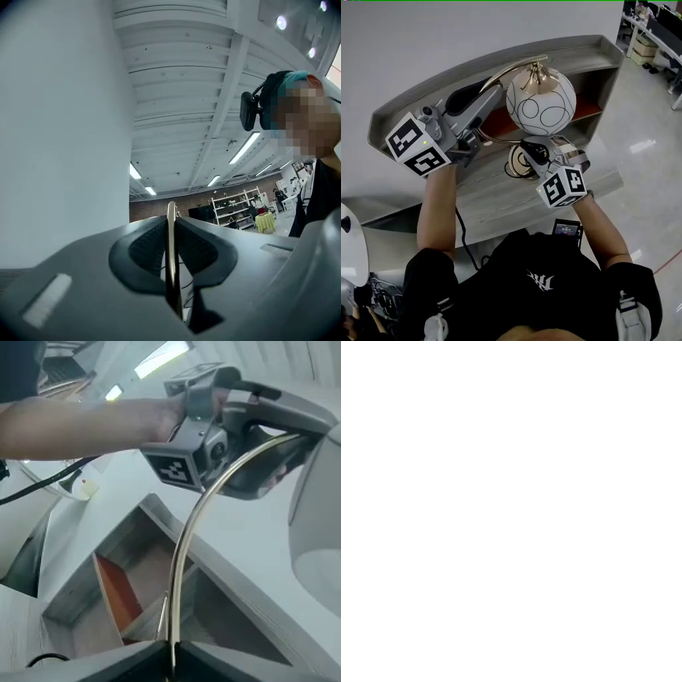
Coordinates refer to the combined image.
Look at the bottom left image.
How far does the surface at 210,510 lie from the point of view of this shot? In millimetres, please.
Roughly 559 millimetres.
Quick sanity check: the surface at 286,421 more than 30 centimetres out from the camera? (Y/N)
N.
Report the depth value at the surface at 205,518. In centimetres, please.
Roughly 54.7 centimetres.
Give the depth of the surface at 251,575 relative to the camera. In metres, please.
Roughly 0.349 metres.
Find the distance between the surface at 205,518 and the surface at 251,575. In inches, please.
Roughly 9.7 inches.
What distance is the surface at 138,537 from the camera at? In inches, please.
Roughly 22.0 inches.
